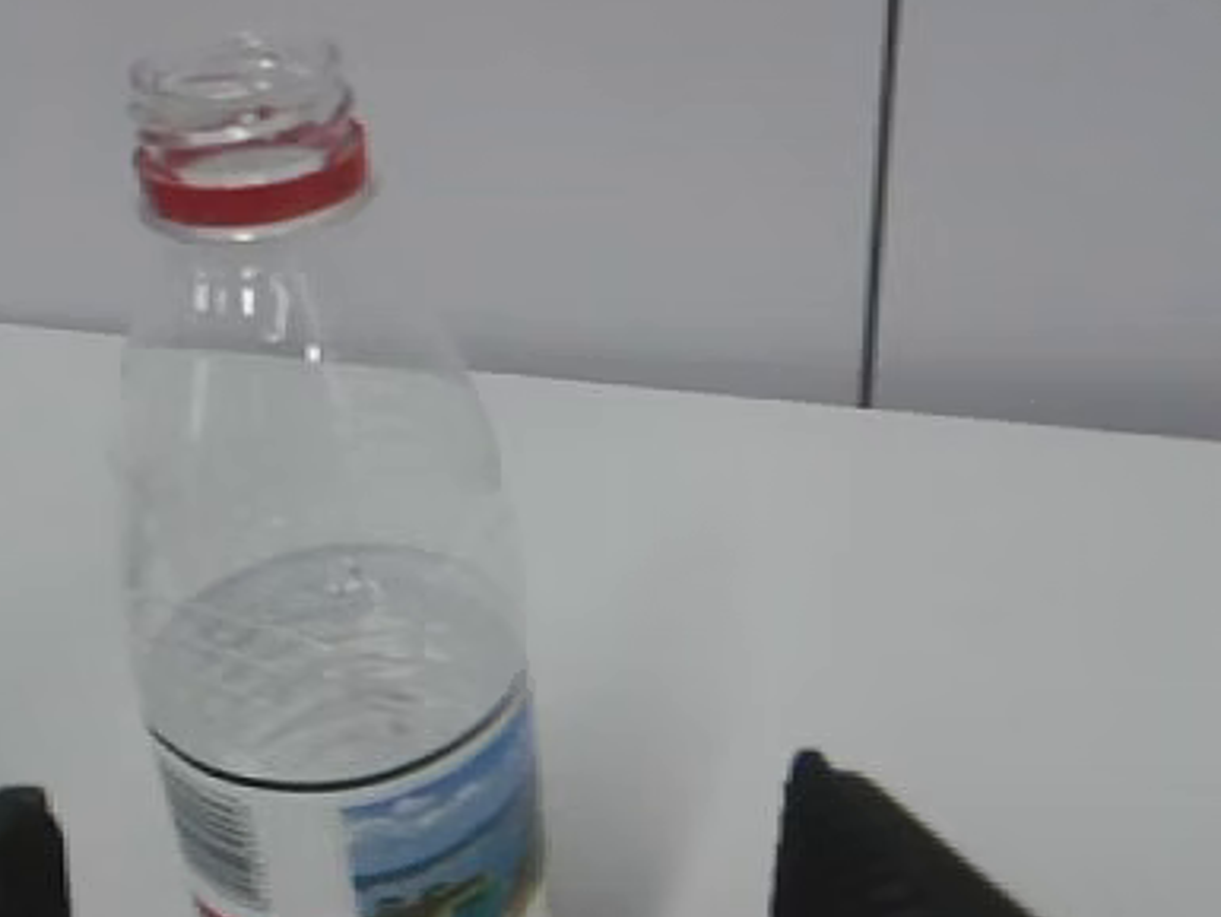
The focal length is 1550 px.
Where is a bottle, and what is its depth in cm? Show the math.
Pixel: (321, 572)
Edges: (137, 668), (519, 630)
Size in pixels = √((519 - 137)² + (668 - 630)²) = 384 px
Physical size ≈ 6.0 cm
Depth = focal length × physical size / size in pixels = 1550 × 6.0 / 384 = 24.2 cm
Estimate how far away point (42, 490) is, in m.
0.569
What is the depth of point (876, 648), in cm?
44.9
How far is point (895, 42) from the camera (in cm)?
50.3
